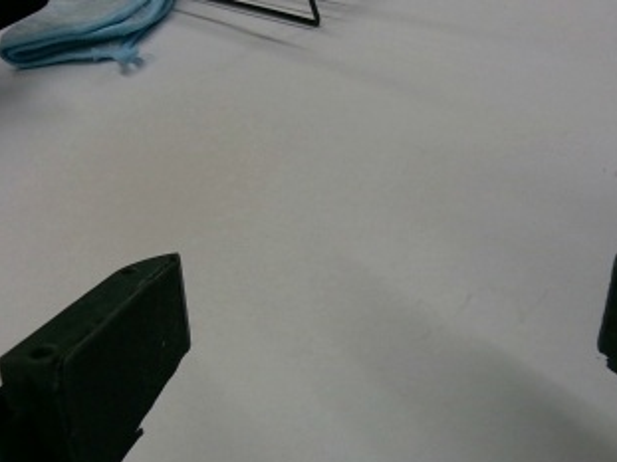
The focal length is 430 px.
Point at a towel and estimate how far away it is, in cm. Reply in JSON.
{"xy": [82, 30], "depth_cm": 36.4}
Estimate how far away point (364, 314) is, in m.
0.16
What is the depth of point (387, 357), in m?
0.14
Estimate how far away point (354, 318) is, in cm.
15.7
